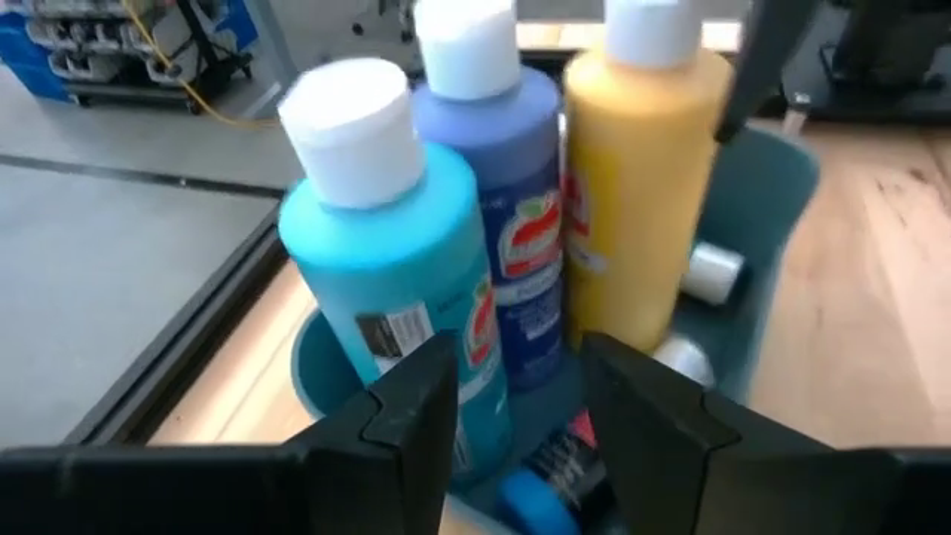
Is it untrue that the yellow bottle at (639, 195) is not left of the light blue bottle at (394, 245)?
no
Rotate the picture so its left edge becomes the top. Is the light blue bottle at (394, 245) now above or below the yellow bottle at (639, 195)?
above
Sorting items by how far they are from the camera, closest first, does the light blue bottle at (394, 245) come after the yellow bottle at (639, 195)?
no
